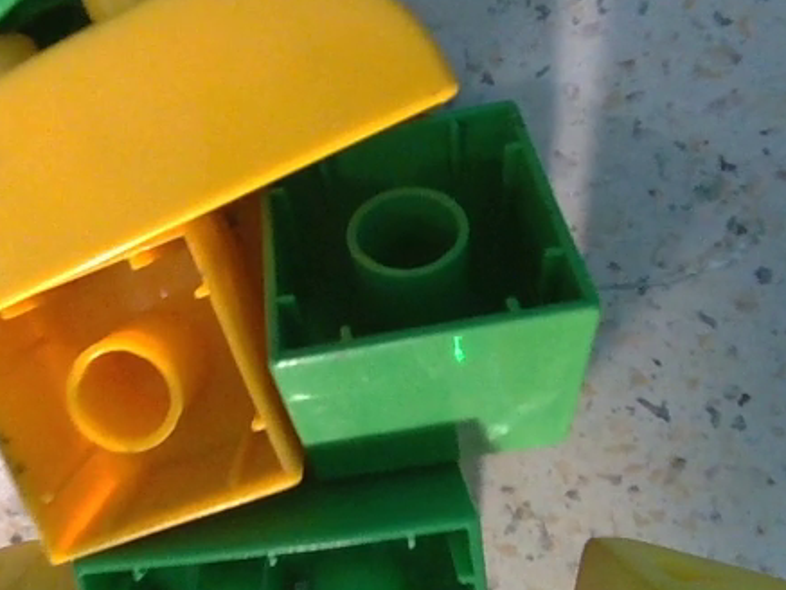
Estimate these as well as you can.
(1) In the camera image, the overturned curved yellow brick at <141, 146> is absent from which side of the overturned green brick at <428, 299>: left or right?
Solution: right
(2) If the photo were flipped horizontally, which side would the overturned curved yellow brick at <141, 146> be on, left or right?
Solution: right
